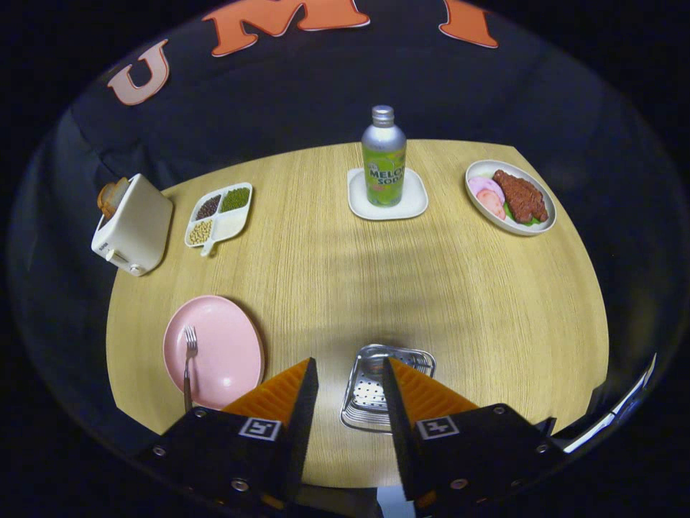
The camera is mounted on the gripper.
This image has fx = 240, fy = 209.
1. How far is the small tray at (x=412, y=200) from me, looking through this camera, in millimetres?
383 millimetres.
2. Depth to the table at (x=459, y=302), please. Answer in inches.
11.3 inches.
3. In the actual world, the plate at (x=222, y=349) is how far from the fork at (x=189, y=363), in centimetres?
8.1 centimetres.
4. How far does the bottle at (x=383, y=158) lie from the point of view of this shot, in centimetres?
27.9 centimetres.
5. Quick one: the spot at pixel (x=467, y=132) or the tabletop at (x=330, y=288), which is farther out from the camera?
The spot at pixel (x=467, y=132).
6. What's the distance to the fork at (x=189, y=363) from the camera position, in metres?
0.286 metres.
